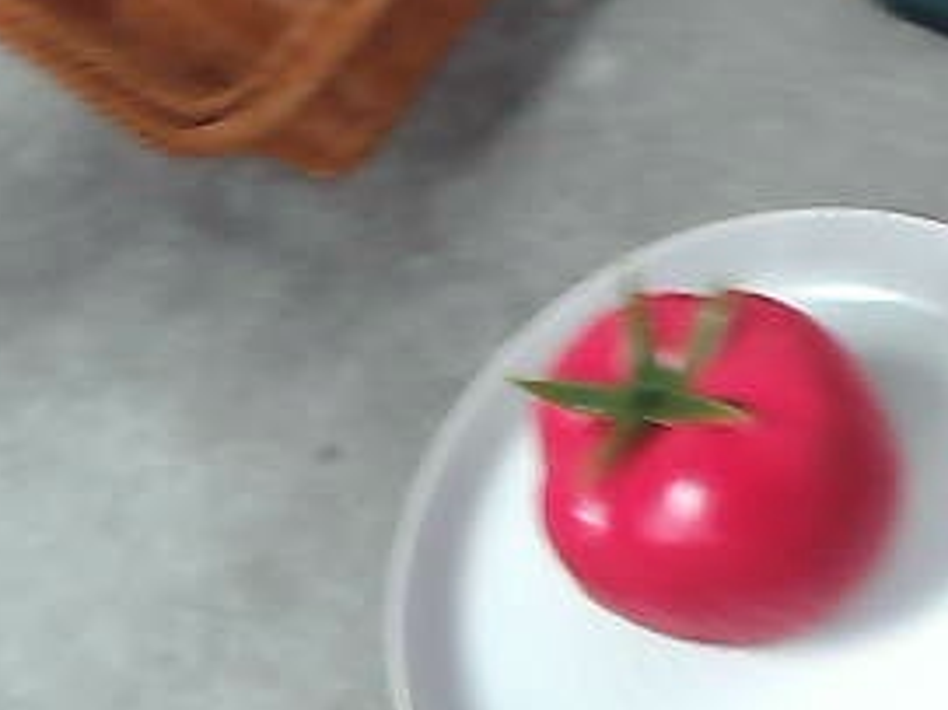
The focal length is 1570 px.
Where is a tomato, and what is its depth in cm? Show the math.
Position in the image: (718, 445)
Edges: (543, 493), (892, 438)
Size in pixels = sqrt((892 - 543)^2 + (493 - 438)^2) = 353 px
Actual size: about 7.4 cm
Depth = focal length * actual size / size in pixels = 1570 * 7.4 / 353 = 32.9 cm
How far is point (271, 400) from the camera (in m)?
0.458
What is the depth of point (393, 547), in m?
0.421
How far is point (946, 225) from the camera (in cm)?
36.8
